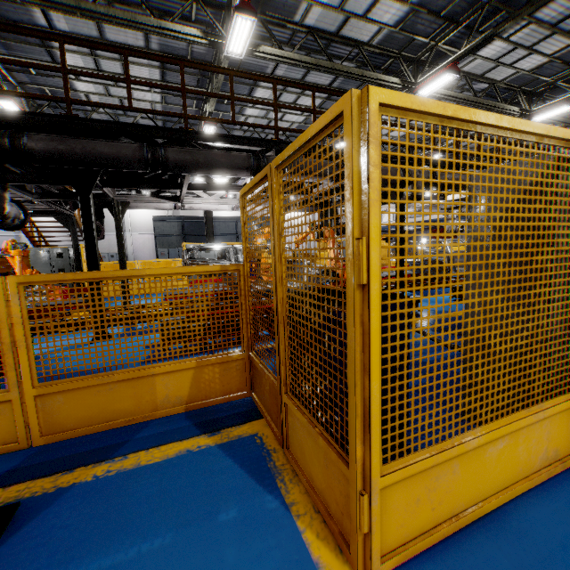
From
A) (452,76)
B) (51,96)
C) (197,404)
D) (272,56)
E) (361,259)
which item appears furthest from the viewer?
(452,76)

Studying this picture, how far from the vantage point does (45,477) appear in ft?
6.99

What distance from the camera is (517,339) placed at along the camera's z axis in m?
2.18

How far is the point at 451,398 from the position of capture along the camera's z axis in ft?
9.86

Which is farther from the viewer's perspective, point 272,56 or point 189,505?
point 272,56

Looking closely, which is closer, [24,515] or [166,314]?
[24,515]

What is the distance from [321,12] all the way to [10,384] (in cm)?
1221

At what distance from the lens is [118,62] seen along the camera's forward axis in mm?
11102

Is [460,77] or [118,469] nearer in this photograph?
[118,469]

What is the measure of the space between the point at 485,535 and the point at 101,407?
3.05 meters

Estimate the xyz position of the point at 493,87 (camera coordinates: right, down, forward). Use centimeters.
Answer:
(982, -927, 1340)

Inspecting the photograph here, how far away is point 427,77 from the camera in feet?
36.2

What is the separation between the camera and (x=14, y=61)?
189 inches

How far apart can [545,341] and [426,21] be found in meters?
12.5

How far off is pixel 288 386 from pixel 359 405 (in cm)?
93

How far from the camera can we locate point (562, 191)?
1.75 metres

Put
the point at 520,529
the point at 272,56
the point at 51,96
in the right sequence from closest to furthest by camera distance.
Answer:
the point at 520,529 < the point at 51,96 < the point at 272,56

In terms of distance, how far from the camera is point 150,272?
2.71 meters

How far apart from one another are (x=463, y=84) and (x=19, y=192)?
18040mm

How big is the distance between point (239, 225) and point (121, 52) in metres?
17.3

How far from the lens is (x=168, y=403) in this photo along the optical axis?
291 centimetres

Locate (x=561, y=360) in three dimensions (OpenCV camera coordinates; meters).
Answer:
(1.87, 0.51, 1.93)

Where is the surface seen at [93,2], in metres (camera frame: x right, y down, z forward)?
(-5.02, -7.40, 7.46)
